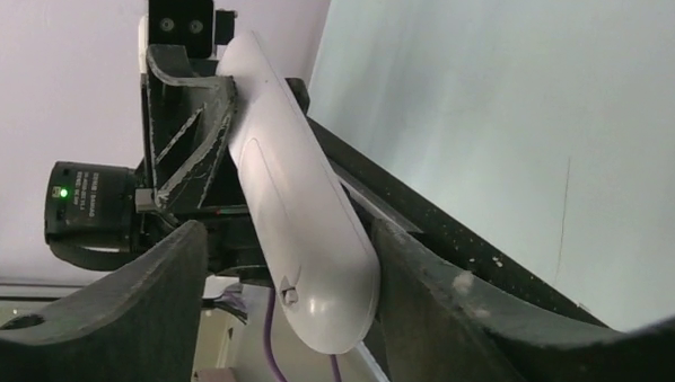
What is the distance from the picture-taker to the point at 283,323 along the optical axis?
636 mm

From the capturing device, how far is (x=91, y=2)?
0.563 metres

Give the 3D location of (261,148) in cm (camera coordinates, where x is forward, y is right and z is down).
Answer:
(16.3, -2.6, -1.5)

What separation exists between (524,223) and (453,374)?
0.263 meters

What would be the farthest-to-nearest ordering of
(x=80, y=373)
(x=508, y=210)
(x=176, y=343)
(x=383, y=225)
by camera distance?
1. (x=508, y=210)
2. (x=383, y=225)
3. (x=176, y=343)
4. (x=80, y=373)

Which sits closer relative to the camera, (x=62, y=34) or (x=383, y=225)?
(x=383, y=225)

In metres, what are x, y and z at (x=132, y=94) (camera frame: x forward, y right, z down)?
(0.618, -0.273, -0.129)

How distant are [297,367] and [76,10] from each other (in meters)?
0.514

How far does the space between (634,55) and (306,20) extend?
49.3 centimetres

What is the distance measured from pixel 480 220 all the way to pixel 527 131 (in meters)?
0.070

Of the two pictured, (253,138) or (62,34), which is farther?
(62,34)

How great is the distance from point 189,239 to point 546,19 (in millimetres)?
291

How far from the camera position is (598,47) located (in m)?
0.286

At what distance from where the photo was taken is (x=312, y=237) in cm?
13.3

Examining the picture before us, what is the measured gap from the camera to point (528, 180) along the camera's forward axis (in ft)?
1.052

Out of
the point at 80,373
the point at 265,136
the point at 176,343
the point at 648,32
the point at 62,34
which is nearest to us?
the point at 80,373

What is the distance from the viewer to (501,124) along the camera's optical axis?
0.346m

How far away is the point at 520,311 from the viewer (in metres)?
0.084

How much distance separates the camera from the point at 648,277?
0.251 meters

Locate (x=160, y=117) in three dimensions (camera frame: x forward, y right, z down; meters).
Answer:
(0.243, -0.092, -0.038)

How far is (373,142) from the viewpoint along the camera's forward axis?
49.5 cm

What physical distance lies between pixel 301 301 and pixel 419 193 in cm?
29.8

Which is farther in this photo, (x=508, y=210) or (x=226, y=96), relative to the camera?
(x=508, y=210)
